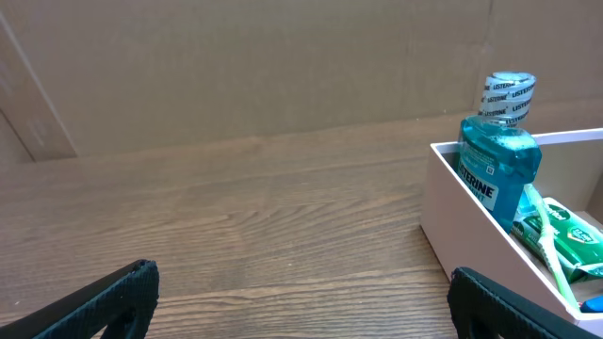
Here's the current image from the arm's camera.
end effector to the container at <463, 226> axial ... 12.6 cm.
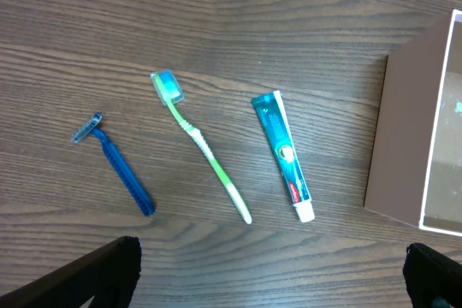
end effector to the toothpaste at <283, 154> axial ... 19.4 cm.
